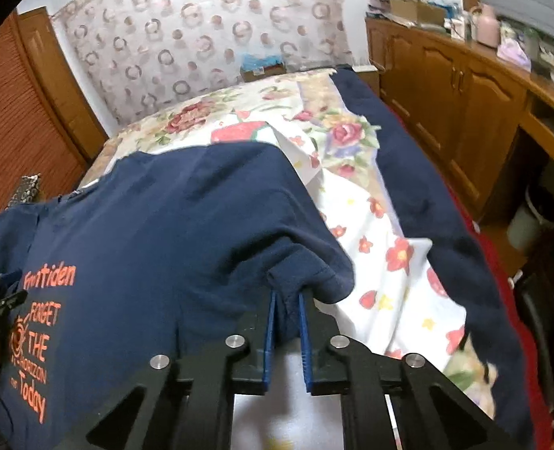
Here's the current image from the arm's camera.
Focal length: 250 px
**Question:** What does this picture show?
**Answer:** It shows a black gripper close to navy clothing spread over a bed with floral fabric in a room with wooden cabinets.

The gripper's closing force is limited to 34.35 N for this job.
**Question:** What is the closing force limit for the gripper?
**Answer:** The closing force limit is 34.35 N.

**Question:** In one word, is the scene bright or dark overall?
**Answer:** Bright

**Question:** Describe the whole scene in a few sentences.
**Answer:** Dark navy clothing is laid out on a bed covered with floral fabric, and black gripper fingers reach in from the bottom edge. Wooden cabinets stand along the right side, and a light patterned curtain or wall covering is at the back.

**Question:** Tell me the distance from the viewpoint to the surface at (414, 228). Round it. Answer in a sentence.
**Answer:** The scene depth at the surface at (414, 228) is 45 cm.

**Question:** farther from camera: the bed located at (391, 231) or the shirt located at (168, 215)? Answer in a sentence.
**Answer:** Of the bed located at (391, 231) and the shirt located at (168, 215), the more distant from the viewpoint is the bed.

